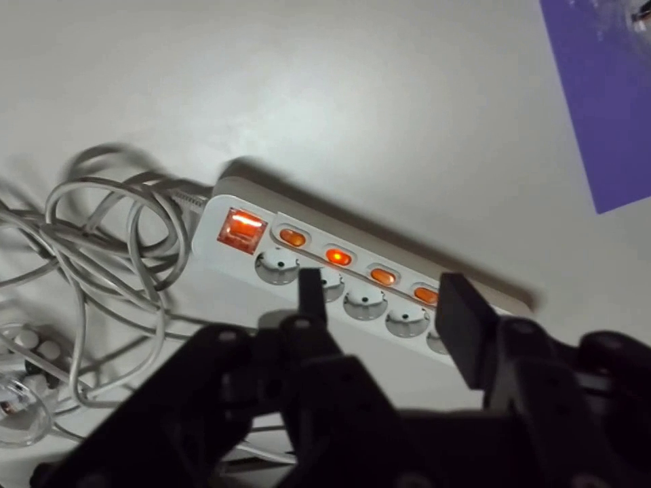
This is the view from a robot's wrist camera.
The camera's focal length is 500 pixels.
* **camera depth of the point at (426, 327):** 45 centimeters
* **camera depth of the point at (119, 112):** 39 centimeters
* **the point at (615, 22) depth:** 35 centimeters
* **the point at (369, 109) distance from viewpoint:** 39 centimeters
